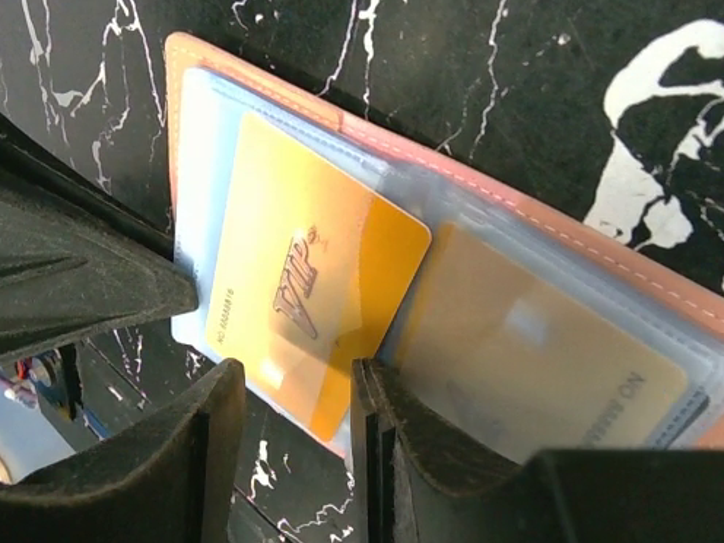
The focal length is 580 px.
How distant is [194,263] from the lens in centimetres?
17.2

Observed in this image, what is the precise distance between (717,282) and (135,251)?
13.9 centimetres

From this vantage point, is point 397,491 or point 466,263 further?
point 466,263

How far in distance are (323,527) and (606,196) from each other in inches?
6.33

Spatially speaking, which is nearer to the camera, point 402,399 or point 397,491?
point 397,491

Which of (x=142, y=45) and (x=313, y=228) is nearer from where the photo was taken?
(x=313, y=228)

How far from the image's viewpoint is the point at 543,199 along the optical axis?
0.371 ft

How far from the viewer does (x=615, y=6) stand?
0.312 feet

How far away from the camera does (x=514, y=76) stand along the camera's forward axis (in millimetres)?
108

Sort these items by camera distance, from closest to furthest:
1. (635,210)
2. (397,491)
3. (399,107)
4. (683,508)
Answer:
(683,508)
(397,491)
(635,210)
(399,107)

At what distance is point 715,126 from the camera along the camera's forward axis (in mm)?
92

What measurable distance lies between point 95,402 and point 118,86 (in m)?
0.208

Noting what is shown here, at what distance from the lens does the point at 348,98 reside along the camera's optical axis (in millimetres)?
133

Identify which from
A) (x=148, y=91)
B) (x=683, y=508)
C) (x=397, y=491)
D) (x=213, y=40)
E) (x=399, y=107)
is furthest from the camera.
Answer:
(x=148, y=91)

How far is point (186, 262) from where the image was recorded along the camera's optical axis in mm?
173

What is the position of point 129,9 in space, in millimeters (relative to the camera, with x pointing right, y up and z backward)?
(-68, 77, -168)

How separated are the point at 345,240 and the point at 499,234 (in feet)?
0.122

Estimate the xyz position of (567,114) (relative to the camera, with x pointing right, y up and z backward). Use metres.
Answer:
(0.036, 0.028, -0.105)

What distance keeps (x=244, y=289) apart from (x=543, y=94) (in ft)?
0.313

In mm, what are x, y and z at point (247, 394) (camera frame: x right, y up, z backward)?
(-42, -45, -207)

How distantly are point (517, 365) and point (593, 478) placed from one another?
0.088m

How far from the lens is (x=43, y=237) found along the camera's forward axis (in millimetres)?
151

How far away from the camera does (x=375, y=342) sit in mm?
144
